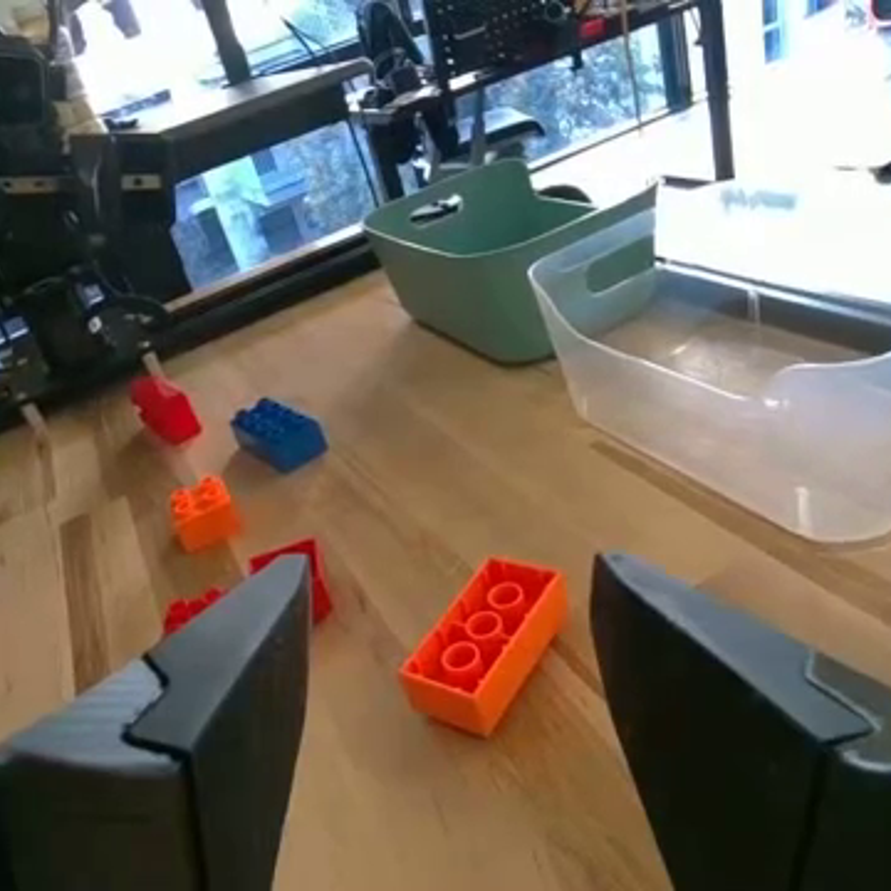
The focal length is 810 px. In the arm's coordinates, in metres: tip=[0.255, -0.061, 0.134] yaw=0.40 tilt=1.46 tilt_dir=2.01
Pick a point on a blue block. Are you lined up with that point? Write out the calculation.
Blue block: at (278, 431)
Spot straight below the gripper: below the picture
Gap right in the picture ~ -0.112 m
Gap up in the picture ~ 0.338 m
Picture right, in the arm's axes = (cos(yaw), sin(yaw)) = (cos(0.40), sin(0.40)) = (0.921, 0.389)
Picture up, in the arm's axes = (-sin(yaw), cos(yaw)) = (-0.389, 0.921)
Move = gap right * picture right + gap up * picture up = -0.112 * (0.921, 0.389) + 0.338 * (-0.389, 0.921) = (-0.235, 0.268) m
New position = tip + move = (0.255, -0.061) + (-0.235, 0.268) = (0.020, 0.207) m
Length of the move = sqrt((-0.235)**2 + 0.268**2) = 0.356 m
Lined up (within 0.02 m)? 0.356 >= 0.02, so no
